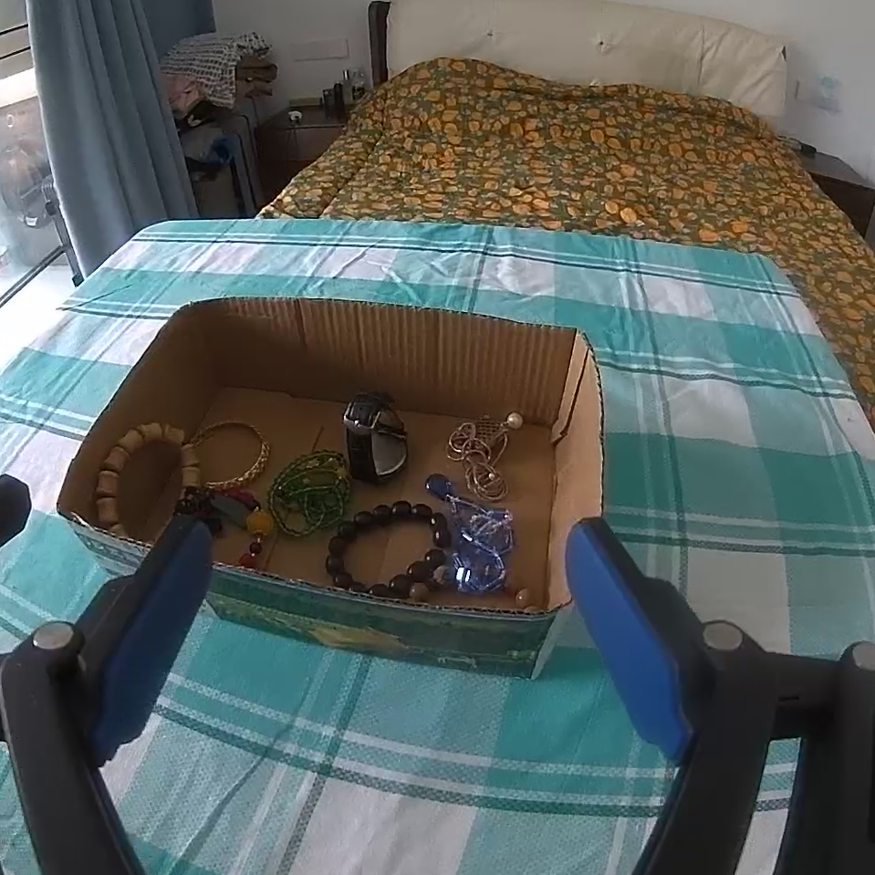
- With pixel columns counted from the left edge, is the centre column minus the box at (282, 368)'s column negative or positive?
= positive
- Suppose a sheet of paper hides the photo's left half. Would most of the box at (282, 368) be hidden?
= yes
